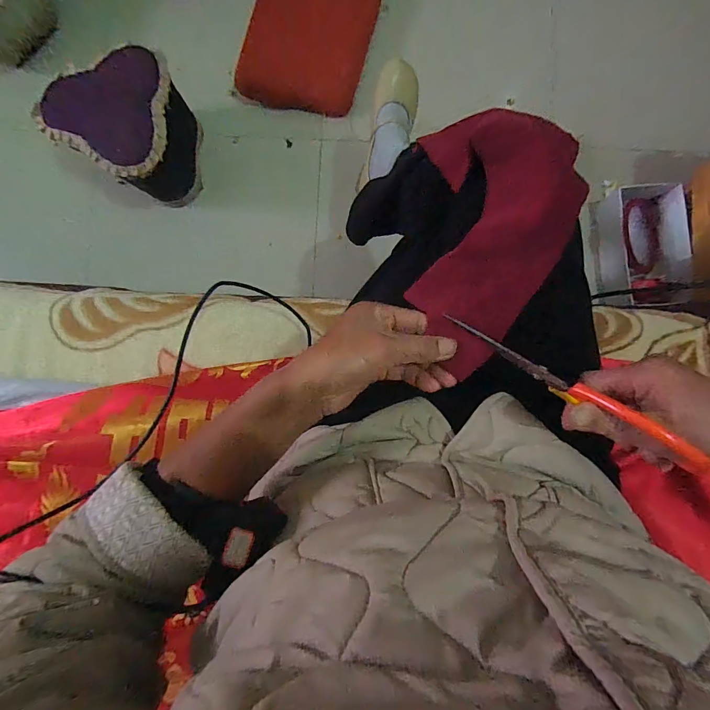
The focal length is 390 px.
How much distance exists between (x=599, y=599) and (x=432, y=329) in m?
0.222

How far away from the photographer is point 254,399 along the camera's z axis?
0.952 feet

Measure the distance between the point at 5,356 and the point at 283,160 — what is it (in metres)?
0.767

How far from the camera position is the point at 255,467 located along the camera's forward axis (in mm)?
298

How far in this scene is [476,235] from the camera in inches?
12.83

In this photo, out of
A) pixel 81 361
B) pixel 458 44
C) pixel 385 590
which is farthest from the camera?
pixel 458 44

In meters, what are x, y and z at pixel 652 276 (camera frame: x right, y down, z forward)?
(0.768, -0.204, 1.007)

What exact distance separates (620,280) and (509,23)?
2.820 ft

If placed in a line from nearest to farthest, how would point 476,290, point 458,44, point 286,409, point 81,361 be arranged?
1. point 286,409
2. point 476,290
3. point 81,361
4. point 458,44

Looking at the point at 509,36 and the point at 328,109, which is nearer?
the point at 328,109

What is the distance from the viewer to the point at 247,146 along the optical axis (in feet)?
3.359

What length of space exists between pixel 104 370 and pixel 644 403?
0.625 meters

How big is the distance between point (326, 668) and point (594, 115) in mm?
1795

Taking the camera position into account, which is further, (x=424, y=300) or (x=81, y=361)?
(x=81, y=361)

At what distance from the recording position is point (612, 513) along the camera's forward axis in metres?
0.322

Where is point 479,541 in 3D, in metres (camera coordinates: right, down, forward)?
(0.053, 0.079, 0.166)

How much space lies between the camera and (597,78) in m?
1.371

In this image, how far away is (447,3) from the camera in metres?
1.141

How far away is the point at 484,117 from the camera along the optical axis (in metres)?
0.346

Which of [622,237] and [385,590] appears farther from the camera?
[622,237]

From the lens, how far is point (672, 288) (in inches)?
35.39

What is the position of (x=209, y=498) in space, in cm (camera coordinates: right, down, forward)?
(-10.6, 10.5, 28.4)

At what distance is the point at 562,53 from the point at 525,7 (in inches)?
11.01
